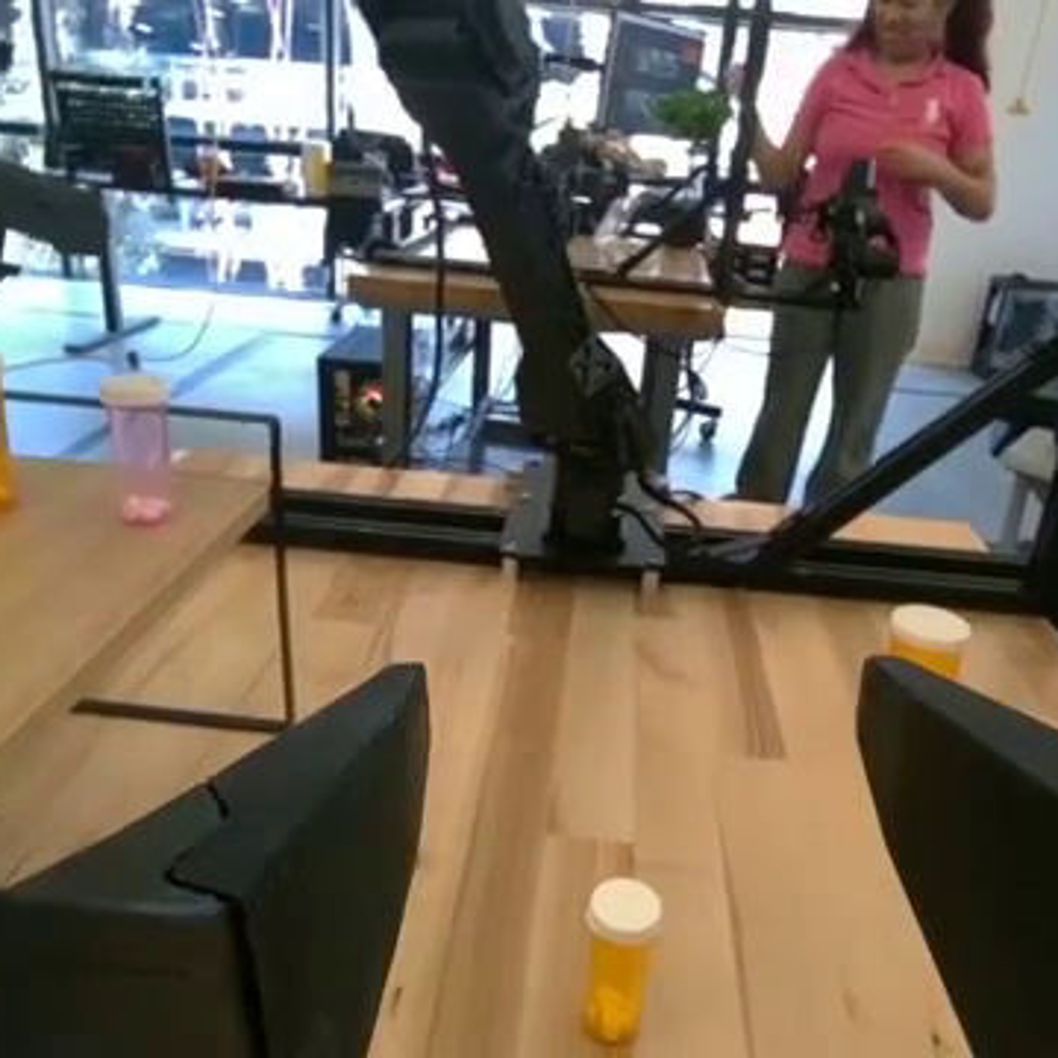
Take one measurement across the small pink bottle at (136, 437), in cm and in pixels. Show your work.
Actual span ≈ 6.5 cm
Edge pixels: (134, 374), (139, 524)
Span in the image = √((139 - 134)² + (524 - 374)²) = 150 px
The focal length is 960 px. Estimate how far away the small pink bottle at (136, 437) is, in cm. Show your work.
Depth = focal length × actual span / span in the image = 960 × 6.5 / 150 = 41.6 cm
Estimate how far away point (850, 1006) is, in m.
0.388
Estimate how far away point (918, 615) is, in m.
0.583
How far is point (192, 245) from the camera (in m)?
4.350
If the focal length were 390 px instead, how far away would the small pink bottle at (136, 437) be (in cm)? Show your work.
Depth = focal length × actual span / span in the image = 390 × 6.5 / 150 = 16.9 cm
